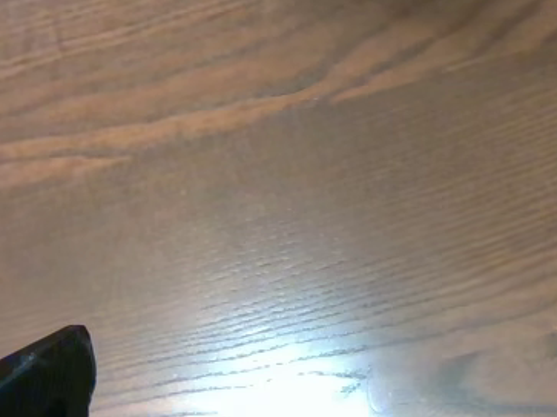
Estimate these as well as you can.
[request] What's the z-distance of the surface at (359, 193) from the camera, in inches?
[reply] 12.6 inches
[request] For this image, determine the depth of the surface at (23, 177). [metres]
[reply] 0.361 metres
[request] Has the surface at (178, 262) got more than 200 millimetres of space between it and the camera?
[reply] yes
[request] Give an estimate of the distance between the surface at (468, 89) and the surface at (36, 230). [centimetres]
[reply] 30.5 centimetres
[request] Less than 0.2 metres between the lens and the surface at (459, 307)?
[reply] no
